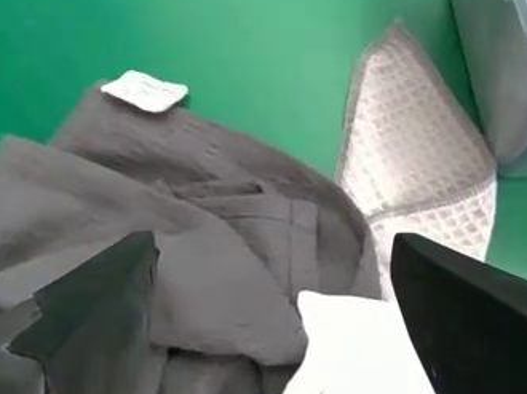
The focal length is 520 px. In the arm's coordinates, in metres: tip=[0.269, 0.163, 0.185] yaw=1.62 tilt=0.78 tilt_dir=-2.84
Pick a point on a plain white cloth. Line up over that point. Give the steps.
Plain white cloth: pixel (340, 370)
Spot straight below the gripper: (330, 319)
Gap right in the picture ~ 0.003 m
Gap up in the picture ~ -0.022 m
Picture right, in the arm's axes = (cos(yaw), sin(yaw)) = (cos(1.62), sin(1.62)) = (-0.049, 0.999)
Picture up, in the arm's axes = (-sin(yaw), cos(yaw)) = (-0.999, -0.049)
Move = gap right * picture right + gap up * picture up = 0.003 * (-0.049, 0.999) + (-0.022) * (-0.999, -0.049) = (0.022, 0.004) m
New position = tip + move = (0.269, 0.163) + (0.022, 0.004) = (0.291, 0.167) m
Distance to move = sqrt(0.022**2 + 0.004**2) = 0.022 m
Lined up already (within 0.02 m)? 0.022 >= 0.02, so no
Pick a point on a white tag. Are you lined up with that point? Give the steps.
White tag: pixel (144, 91)
Spot straight below the gripper: (330, 319)
Gap right in the picture ~ -0.114 m
Gap up in the picture ~ 0.152 m
Picture right, in the arm's axes = (cos(yaw), sin(yaw)) = (cos(1.62), sin(1.62)) = (-0.049, 0.999)
Picture up, in the arm's axes = (-sin(yaw), cos(yaw)) = (-0.999, -0.049)
Move = gap right * picture right + gap up * picture up = -0.114 * (-0.049, 0.999) + 0.152 * (-0.999, -0.049) = (-0.146, -0.121) m
New position = tip + move = (0.269, 0.163) + (-0.146, -0.121) = (0.123, 0.042) m
Distance to move = sqrt((-0.146)**2 + (-0.121)**2) = 0.190 m
Lined up (within 0.02 m)? 0.190 >= 0.02, so no
